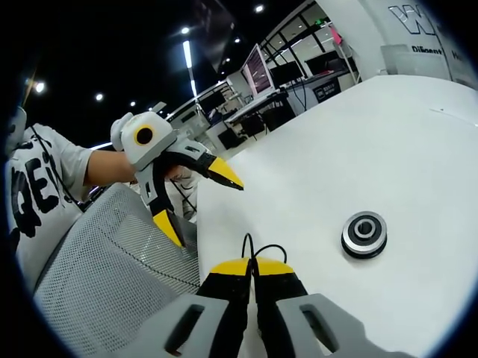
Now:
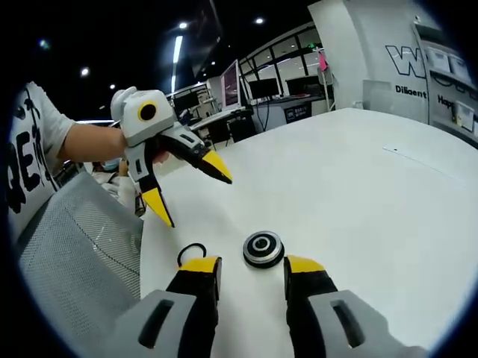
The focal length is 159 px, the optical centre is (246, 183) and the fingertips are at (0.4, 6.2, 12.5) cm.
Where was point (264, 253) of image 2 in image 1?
[368, 240]
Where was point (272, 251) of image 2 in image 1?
[379, 237]
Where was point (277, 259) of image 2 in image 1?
[381, 247]
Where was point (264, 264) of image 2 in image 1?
[368, 254]
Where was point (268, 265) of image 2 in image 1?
[371, 255]
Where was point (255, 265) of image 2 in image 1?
[355, 256]
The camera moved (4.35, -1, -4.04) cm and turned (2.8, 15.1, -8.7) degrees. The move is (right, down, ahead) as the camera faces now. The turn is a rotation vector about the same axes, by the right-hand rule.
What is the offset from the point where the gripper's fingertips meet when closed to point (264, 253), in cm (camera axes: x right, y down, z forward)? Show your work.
Same point in image 1: (368, 240)
Lens distortion: too large to triangulate
Estimated depth ≈ 15.1 cm
Right of the camera ≈ 1.8 cm
Down from the camera ≈ 7.2 cm
Offset = (right, down, depth) - fingertips = (1.8, 7.2, 15.1) - (0.4, 6.2, 12.5) = (1.4, 1.0, 2.6) cm
Between the fingers? no
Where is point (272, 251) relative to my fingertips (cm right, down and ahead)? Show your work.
Same point in image 1: (379, 237)
Lens distortion: too large to triangulate
Estimated depth ≈ 15.0 cm
Right of the camera ≈ 2.7 cm
Down from the camera ≈ 7.0 cm
Offset = (right, down, depth) - fingertips = (2.7, 7.0, 15.0) - (0.4, 6.2, 12.5) = (2.3, 0.8, 2.5) cm
Between the fingers? no
